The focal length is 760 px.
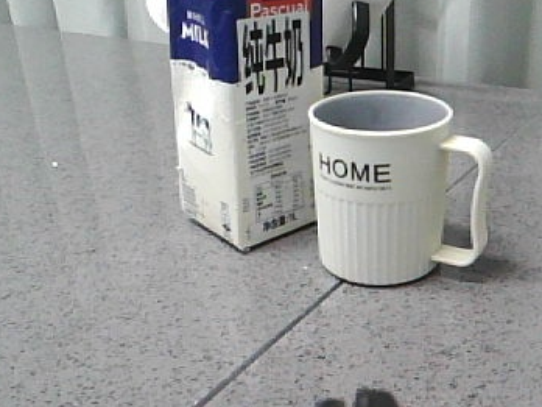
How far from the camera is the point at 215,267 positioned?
480 mm

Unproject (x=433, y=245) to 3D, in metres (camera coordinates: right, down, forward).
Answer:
(0.095, 0.024, 0.439)

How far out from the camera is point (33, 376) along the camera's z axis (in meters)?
0.391

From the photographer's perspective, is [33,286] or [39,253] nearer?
[33,286]

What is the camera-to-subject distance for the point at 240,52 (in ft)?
1.454

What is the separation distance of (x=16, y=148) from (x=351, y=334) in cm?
42.3

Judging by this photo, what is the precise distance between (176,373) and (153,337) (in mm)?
37

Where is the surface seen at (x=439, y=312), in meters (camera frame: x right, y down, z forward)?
(0.093, 0.060, 0.413)

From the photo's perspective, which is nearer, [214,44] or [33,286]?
[214,44]

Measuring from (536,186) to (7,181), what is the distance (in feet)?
1.358

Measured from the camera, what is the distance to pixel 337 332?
402 mm

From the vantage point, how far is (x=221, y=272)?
47.5cm

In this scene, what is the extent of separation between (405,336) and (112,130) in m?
0.435

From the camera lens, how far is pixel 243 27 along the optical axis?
0.439 m

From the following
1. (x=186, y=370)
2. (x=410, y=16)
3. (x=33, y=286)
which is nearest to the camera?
(x=186, y=370)

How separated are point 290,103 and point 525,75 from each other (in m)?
0.440

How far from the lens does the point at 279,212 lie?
1.635 ft

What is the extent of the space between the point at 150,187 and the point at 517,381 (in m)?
0.345

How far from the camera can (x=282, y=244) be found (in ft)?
1.646

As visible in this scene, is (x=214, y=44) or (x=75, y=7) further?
(x=75, y=7)

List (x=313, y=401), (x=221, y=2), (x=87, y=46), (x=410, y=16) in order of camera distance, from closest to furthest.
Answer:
(x=313, y=401), (x=221, y=2), (x=410, y=16), (x=87, y=46)

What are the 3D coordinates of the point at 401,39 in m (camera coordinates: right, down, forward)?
(0.146, -0.184, 0.863)

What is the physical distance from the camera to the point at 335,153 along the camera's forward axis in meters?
0.416
